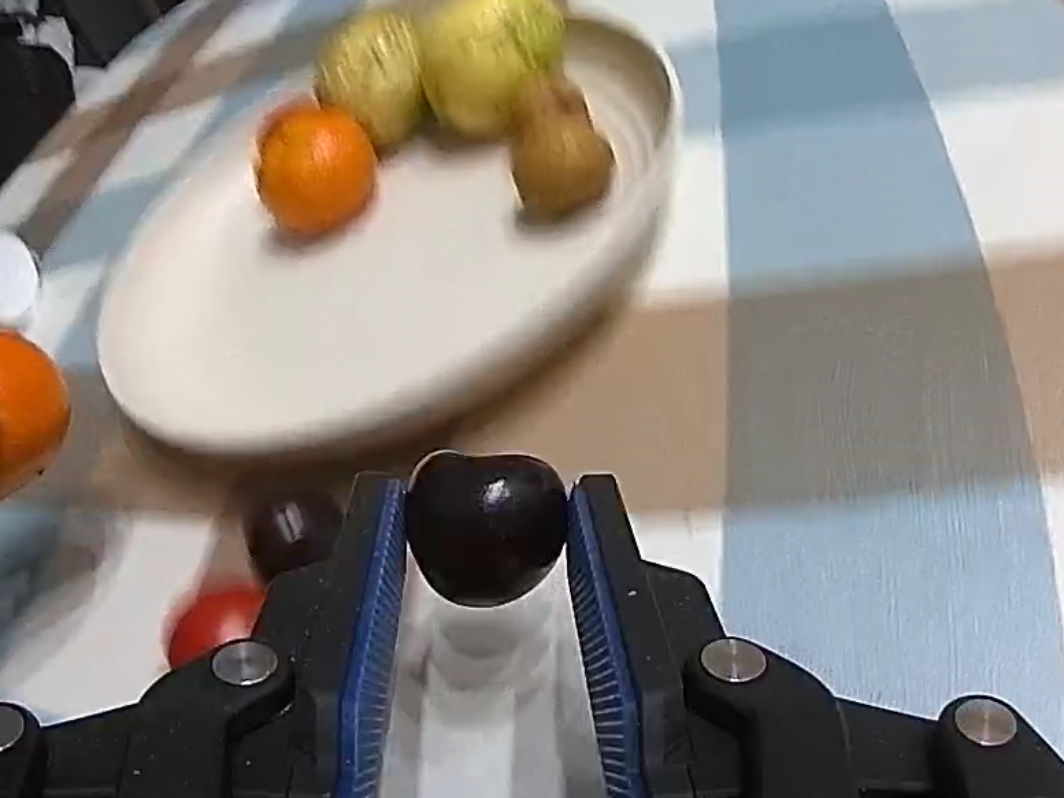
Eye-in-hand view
On a centred gripper, which side is a bumper pad against the small orange at pixel (x=317, y=164) least needed, left or right? -> Right.
Would the centre of the photo get closer to the red tomato at pixel (x=218, y=616) if the red tomato at pixel (x=218, y=616) were nudged slightly rightward? -> Yes.
Pushing the plate at pixel (x=240, y=337) leftward: does that bring it nearer the image centre? -> No.
Suppose you skip the small orange at pixel (x=317, y=164) except when it is farther from the camera than the red tomato at pixel (x=218, y=616). Do you skip the small orange at pixel (x=317, y=164)? -> No.
If the robot must leave behind whichever item appears nearer the bottom of the photo, which of the red tomato at pixel (x=218, y=616) or the small orange at pixel (x=317, y=164) does it take? -> The small orange.
